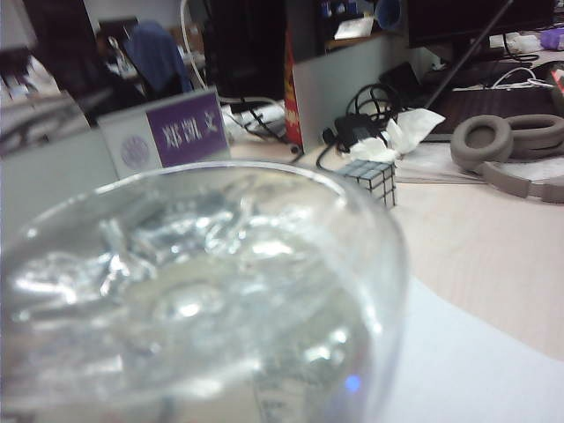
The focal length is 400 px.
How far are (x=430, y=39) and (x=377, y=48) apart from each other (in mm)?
171

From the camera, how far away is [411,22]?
0.994 m

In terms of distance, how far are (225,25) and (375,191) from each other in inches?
22.23

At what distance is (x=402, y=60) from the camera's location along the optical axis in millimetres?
1080

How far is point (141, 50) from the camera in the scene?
3031 mm

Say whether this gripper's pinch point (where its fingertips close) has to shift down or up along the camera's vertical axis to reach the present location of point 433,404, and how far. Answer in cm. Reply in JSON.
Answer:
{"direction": "down", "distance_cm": 8.6}

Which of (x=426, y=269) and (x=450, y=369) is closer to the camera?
(x=450, y=369)

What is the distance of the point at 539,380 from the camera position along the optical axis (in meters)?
0.263

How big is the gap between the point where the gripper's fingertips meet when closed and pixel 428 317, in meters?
0.271

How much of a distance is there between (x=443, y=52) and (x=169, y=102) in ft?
3.573

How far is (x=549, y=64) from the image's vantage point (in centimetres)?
96.6

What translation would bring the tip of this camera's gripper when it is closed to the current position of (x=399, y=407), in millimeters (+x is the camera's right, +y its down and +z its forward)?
(81, 89, 167)

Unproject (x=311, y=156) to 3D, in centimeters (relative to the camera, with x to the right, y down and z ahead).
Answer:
(4.2, -10.7, 76.4)

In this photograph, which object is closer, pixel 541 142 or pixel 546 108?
pixel 541 142

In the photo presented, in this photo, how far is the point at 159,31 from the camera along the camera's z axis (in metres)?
3.007

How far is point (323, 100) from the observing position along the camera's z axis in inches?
31.93

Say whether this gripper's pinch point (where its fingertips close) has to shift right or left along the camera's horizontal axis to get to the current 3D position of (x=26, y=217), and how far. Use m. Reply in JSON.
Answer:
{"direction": "left", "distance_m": 0.242}

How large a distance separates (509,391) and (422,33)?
0.964m

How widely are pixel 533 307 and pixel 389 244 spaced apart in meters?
0.143

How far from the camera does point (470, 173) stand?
566 mm

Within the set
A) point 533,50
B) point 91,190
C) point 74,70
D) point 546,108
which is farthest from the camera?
point 74,70

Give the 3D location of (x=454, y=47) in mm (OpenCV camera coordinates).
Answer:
(497, -500, 1214)

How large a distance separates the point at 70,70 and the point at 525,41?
185.6cm

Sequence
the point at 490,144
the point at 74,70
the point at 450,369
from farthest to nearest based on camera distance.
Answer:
the point at 74,70, the point at 490,144, the point at 450,369

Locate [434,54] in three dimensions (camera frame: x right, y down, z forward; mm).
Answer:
(471, -516, 1310)

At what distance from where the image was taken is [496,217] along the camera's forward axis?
45.7cm

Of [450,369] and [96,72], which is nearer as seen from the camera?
[450,369]
